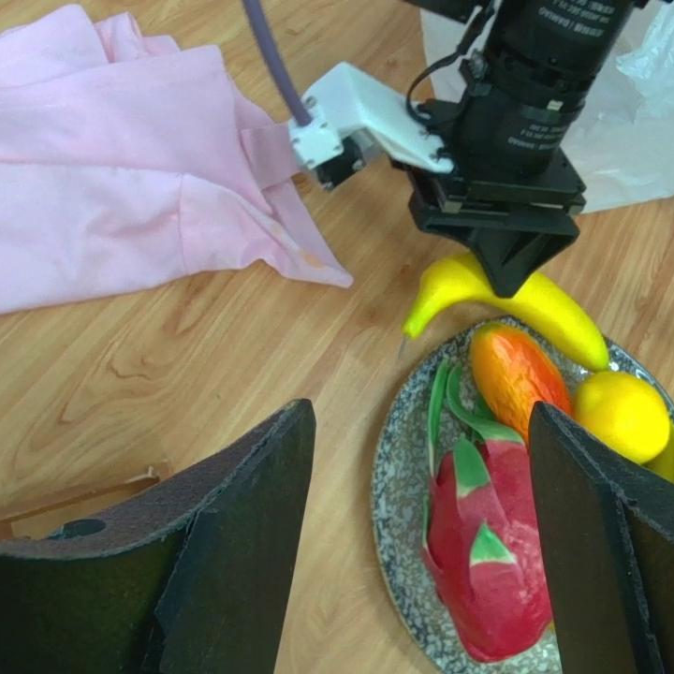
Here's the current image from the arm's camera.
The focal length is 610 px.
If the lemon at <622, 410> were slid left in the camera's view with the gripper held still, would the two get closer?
yes
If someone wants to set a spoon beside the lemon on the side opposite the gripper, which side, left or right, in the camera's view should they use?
right
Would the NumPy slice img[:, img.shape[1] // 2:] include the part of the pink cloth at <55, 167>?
no
